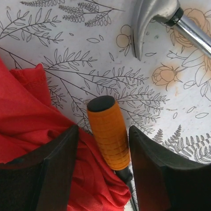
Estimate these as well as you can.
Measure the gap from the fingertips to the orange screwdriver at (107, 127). The orange screwdriver at (107, 127) is 26 mm away.
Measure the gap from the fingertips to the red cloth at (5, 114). The red cloth at (5, 114) is 75 mm away.
